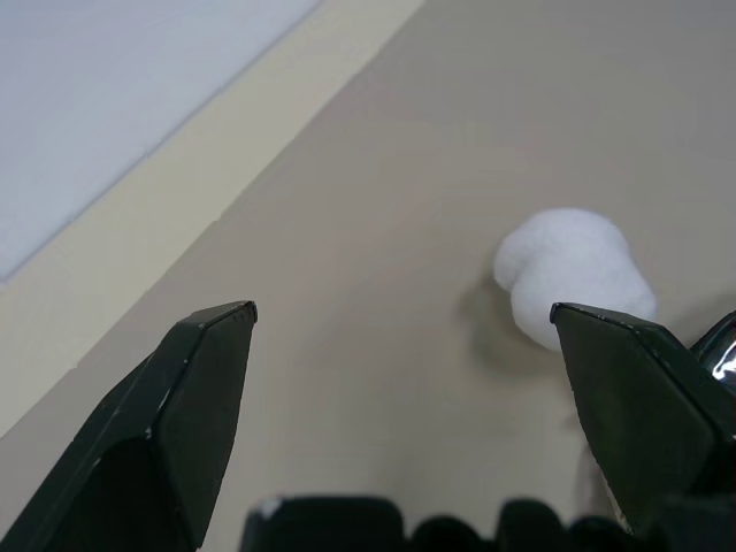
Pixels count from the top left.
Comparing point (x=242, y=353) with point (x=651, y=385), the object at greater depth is point (x=242, y=353).
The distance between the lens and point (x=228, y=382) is 82 millimeters.
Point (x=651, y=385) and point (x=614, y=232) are 145 millimeters apart.
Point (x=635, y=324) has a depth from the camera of 77 millimeters.
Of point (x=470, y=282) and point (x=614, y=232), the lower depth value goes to point (x=614, y=232).
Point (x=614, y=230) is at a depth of 196 millimeters.
